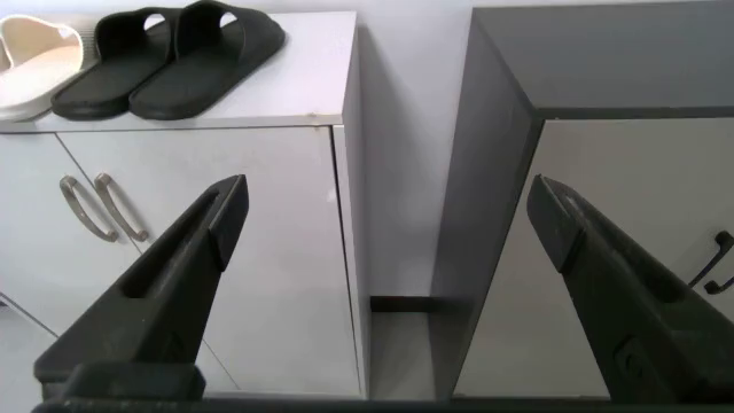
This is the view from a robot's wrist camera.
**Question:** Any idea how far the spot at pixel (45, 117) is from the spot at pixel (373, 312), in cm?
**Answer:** Close to 80.7cm.

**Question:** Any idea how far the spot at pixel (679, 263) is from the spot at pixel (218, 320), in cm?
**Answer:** Close to 62.6cm.

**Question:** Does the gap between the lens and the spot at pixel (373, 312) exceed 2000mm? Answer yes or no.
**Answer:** no

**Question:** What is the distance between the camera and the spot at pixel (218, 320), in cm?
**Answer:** Close to 57.6cm.

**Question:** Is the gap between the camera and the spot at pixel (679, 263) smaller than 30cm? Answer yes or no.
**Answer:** no

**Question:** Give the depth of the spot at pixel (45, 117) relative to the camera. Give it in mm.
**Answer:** The depth is 354mm.

